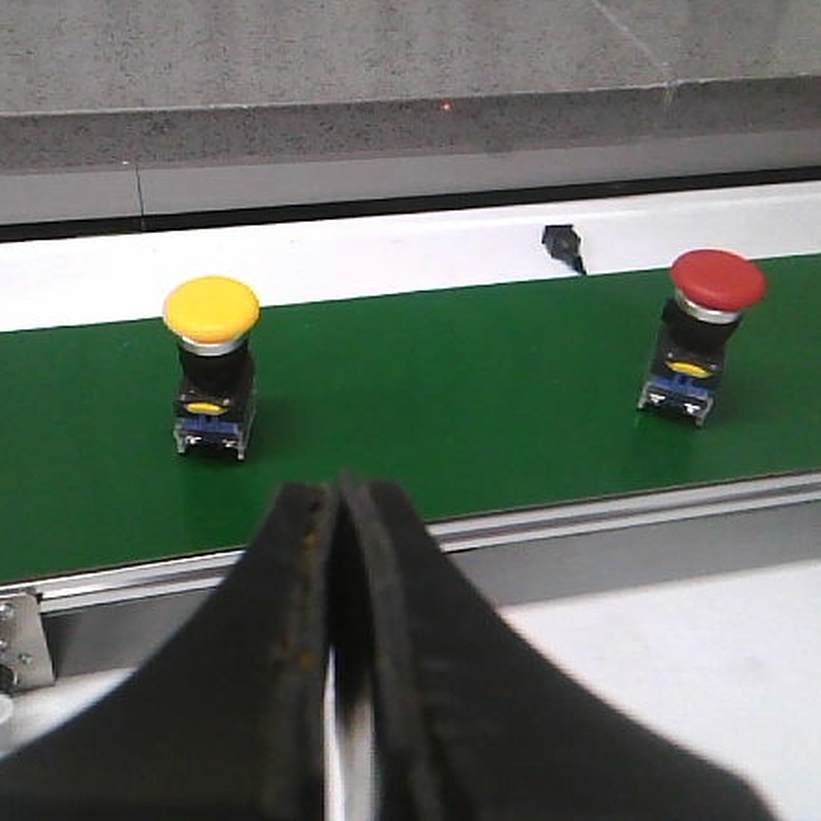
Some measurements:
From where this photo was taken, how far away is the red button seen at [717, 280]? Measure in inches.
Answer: 14.9 inches.
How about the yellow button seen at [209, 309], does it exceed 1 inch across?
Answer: Yep.
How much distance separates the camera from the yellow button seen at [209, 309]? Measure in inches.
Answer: 13.9 inches.
